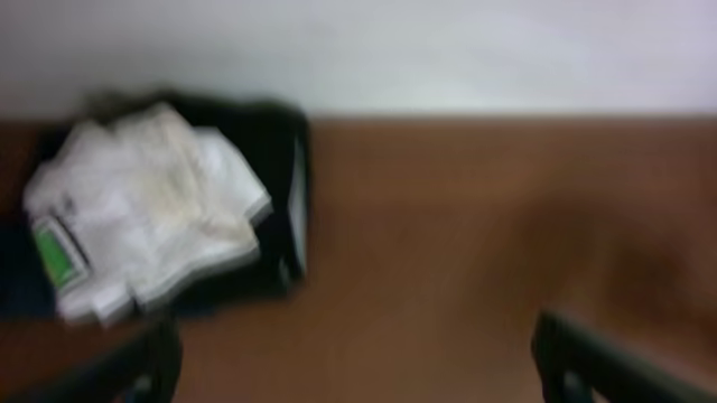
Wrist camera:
The direct distance between the white shirt near (145,207) and the white wall near (447,50) works out to 42.0 cm.
As the crow flies, the spot at (525,167) to the green label near (58,252) is 63.6 cm.
The camera depth at the green label near (58,252) is 40.4 cm.
